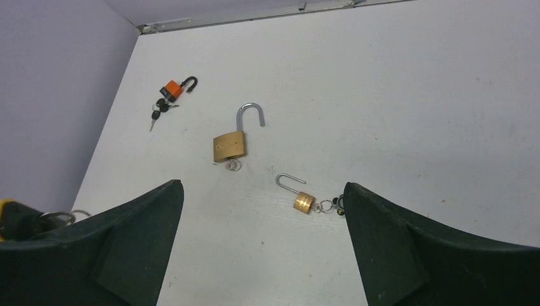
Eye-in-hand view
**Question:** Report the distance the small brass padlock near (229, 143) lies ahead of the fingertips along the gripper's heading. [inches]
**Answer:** 11.0 in

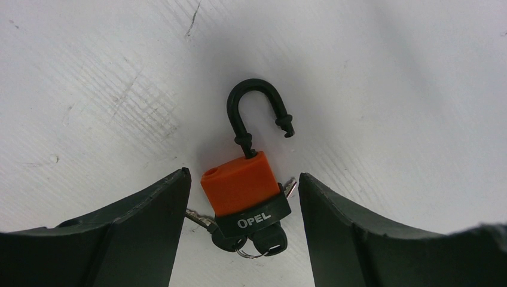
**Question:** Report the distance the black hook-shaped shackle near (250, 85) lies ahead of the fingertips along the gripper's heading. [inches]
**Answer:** 1.5 in

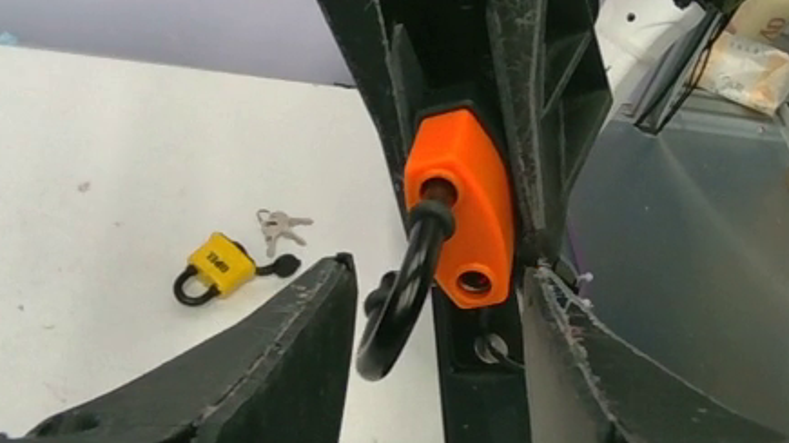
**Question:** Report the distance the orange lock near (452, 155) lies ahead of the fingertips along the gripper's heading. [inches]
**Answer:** 1.4 in

